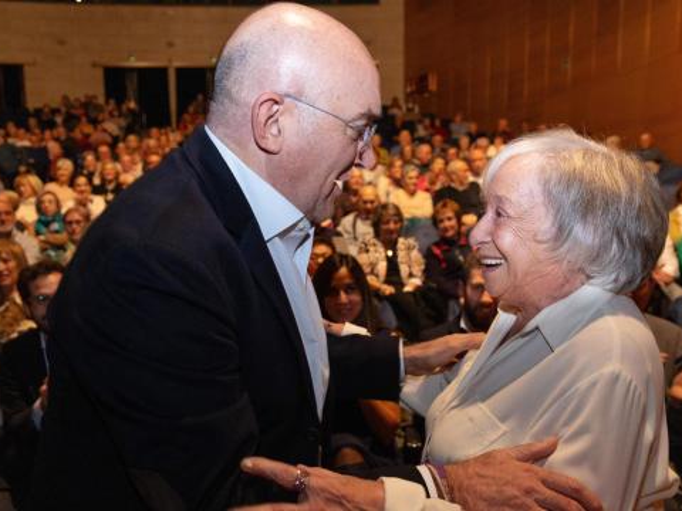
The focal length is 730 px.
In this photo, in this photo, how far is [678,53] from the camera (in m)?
9.76

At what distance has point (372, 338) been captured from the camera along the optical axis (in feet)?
5.66

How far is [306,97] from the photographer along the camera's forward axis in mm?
1167

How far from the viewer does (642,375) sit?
1.22 metres

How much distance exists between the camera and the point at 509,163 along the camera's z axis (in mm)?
1371

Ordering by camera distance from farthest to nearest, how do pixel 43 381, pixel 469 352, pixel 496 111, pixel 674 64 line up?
1. pixel 496 111
2. pixel 674 64
3. pixel 43 381
4. pixel 469 352

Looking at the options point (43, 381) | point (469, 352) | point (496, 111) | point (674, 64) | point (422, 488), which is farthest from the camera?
point (496, 111)

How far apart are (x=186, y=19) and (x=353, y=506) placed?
19.6 metres

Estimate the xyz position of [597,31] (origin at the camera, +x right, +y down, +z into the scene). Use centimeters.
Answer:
(410, -358, 1160)

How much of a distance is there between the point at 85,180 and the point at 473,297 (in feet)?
16.0

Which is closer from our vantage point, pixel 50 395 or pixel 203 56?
pixel 50 395

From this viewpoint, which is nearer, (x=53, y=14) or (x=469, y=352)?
(x=469, y=352)

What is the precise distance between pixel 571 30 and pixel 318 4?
8.88 metres

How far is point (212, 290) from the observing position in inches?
39.3

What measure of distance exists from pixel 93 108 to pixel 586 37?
949 cm

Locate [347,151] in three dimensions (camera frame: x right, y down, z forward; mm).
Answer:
(11, -178, 1238)

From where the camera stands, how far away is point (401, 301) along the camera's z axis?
483 cm

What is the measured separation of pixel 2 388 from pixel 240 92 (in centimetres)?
204

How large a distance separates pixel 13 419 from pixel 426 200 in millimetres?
5345

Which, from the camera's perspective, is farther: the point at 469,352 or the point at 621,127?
the point at 621,127

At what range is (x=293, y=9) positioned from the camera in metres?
1.20

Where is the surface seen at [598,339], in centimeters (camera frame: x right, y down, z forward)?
(44, 14, 124)

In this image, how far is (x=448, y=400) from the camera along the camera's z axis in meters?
1.50
